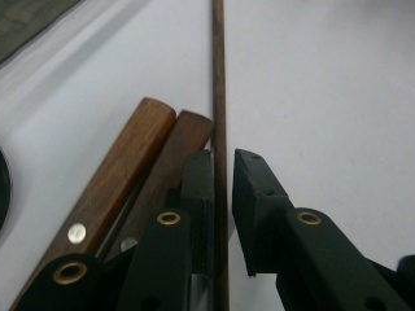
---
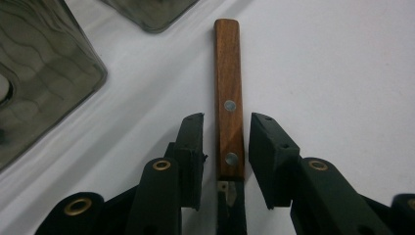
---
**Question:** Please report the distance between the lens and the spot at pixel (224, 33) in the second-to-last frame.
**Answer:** 16 cm

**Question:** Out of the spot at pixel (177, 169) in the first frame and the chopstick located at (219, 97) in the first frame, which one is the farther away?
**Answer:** The chopstick located at (219, 97) in the first frame

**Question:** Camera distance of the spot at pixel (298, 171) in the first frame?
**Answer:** 13 cm

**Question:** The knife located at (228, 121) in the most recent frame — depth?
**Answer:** 9 cm

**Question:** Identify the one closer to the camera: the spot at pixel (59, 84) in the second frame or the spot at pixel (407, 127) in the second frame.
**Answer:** The spot at pixel (59, 84) in the second frame

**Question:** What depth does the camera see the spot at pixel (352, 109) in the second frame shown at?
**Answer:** 12 cm

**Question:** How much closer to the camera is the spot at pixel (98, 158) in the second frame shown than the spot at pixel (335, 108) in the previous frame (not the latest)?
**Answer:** 4 cm

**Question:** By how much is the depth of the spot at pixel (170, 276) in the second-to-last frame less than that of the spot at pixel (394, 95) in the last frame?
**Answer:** 8 cm

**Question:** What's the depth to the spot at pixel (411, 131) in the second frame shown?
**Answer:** 12 cm

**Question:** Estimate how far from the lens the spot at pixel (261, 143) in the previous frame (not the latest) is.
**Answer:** 13 cm

